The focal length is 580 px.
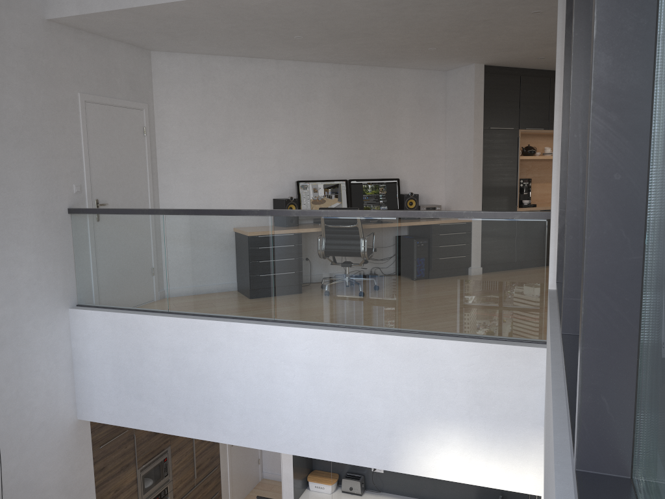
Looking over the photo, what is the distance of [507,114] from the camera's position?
7541 millimetres

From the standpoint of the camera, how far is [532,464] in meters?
3.95

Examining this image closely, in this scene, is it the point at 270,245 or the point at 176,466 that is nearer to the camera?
the point at 270,245

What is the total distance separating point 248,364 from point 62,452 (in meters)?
2.05

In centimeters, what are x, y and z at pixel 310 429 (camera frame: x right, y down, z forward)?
(-18, 141, 451)

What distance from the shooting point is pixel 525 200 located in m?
8.01

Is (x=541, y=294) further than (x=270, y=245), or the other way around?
(x=270, y=245)

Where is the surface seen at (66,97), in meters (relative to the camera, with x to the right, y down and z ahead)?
(-2.36, -1.35, 5.11)

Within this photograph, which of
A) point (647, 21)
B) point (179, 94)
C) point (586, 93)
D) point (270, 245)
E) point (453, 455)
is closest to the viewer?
point (647, 21)

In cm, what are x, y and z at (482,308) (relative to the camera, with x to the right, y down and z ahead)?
(105, 41, 403)

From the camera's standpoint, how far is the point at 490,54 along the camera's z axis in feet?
22.0

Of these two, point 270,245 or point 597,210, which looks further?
point 270,245

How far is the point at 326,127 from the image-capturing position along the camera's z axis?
713 centimetres

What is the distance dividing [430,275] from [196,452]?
4589 mm

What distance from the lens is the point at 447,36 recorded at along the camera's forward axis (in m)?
5.75

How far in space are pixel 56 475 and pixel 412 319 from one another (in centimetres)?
351

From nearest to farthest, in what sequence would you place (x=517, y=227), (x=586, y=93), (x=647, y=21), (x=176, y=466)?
(x=647, y=21)
(x=586, y=93)
(x=517, y=227)
(x=176, y=466)

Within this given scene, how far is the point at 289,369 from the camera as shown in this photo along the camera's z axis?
4.51 m

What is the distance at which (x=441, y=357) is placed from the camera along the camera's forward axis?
4072mm

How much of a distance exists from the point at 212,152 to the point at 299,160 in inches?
41.8

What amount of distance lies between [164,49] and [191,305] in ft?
9.66

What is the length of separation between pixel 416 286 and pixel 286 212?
114cm

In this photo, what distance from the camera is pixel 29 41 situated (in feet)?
15.5
